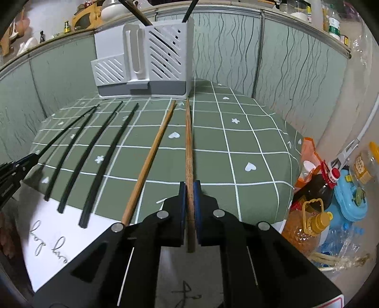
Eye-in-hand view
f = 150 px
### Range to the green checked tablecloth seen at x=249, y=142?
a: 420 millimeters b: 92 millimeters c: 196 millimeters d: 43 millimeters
c

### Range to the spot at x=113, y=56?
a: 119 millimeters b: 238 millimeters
b

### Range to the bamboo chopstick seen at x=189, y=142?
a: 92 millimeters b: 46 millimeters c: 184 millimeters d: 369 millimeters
c

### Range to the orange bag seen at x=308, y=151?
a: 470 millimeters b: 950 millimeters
a

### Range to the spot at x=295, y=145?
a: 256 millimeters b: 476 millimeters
a

